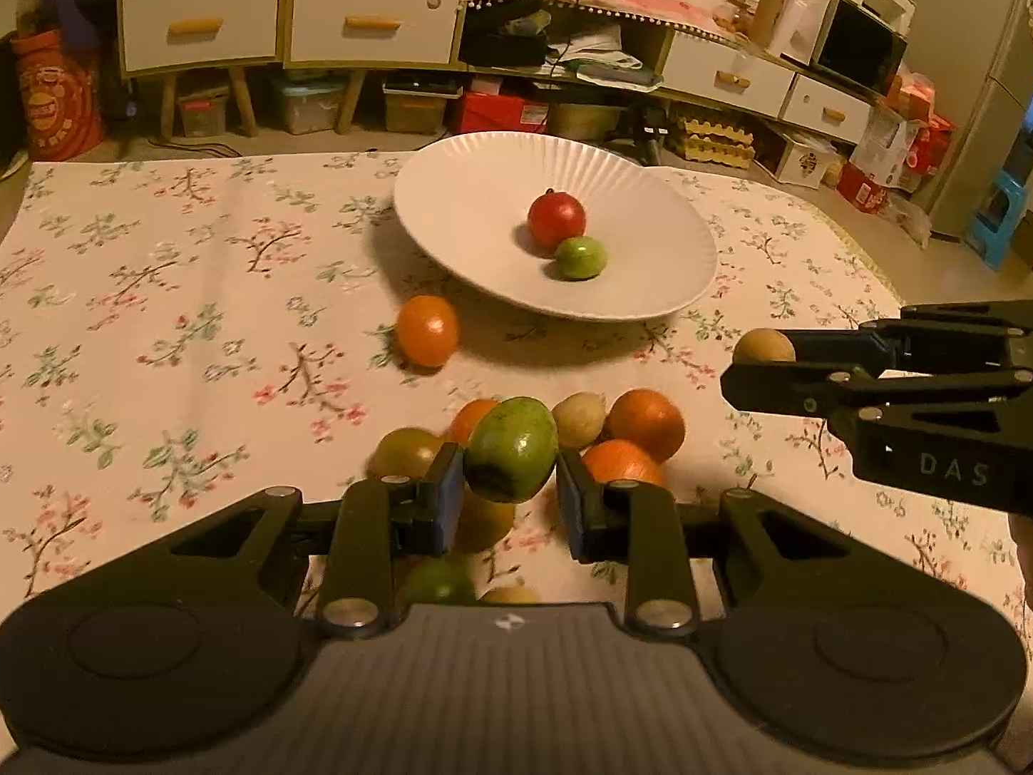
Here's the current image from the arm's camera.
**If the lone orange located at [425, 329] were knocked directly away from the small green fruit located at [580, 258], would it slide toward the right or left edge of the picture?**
left

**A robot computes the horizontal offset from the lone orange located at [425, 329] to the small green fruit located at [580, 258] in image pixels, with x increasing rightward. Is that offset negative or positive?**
positive

